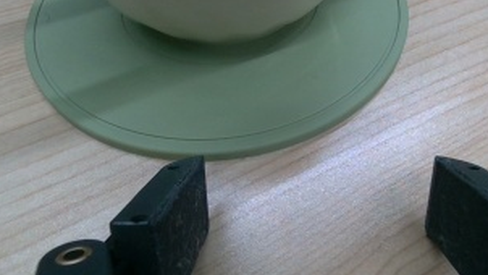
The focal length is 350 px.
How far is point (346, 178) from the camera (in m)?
0.114
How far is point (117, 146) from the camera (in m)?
0.119
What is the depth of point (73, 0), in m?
0.152
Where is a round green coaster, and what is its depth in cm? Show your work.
Location: (172, 97)
Endpoints: (28, 63), (396, 63)
Size in pixels = 396 − 28 = 368 px
Actual size ≈ 14.2 cm
Depth = focal length × actual size / size in pixels = 350 × 14.2 / 368 = 13.5 cm
